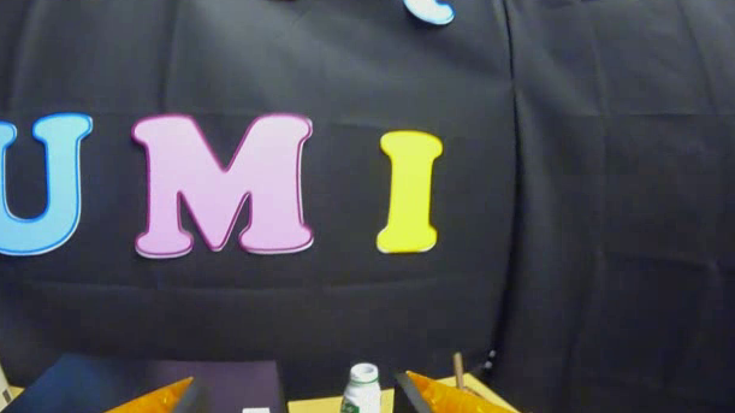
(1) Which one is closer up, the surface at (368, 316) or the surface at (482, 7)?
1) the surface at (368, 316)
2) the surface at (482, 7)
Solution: 1
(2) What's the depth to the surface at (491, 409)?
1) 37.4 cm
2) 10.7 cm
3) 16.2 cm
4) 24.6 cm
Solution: 2
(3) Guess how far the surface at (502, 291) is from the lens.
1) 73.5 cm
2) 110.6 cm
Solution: 2
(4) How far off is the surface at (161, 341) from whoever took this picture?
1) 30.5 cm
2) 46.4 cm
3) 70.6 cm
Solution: 3
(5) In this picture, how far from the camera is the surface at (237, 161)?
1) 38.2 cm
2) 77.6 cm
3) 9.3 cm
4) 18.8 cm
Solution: 2
